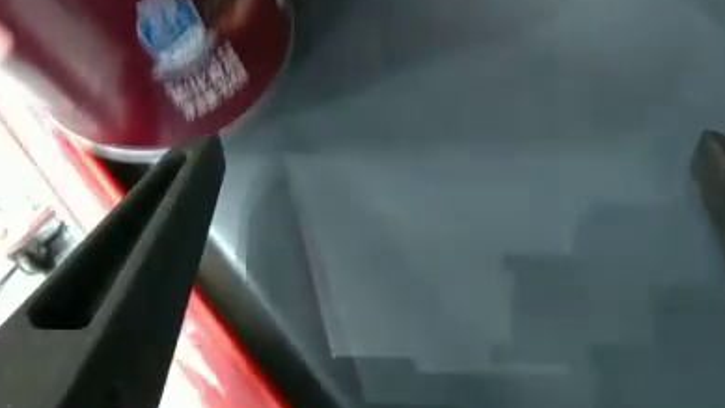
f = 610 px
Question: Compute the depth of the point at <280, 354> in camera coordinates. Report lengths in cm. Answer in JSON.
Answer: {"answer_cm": 13.0}

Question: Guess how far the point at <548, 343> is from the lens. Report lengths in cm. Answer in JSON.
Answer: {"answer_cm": 12.8}

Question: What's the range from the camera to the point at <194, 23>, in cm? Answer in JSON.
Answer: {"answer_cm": 11.4}

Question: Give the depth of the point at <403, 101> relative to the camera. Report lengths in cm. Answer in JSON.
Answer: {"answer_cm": 14.5}

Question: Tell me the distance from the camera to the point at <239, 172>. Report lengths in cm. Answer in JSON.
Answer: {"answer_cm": 14.1}

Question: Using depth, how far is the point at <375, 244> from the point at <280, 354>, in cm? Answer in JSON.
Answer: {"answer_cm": 3.0}

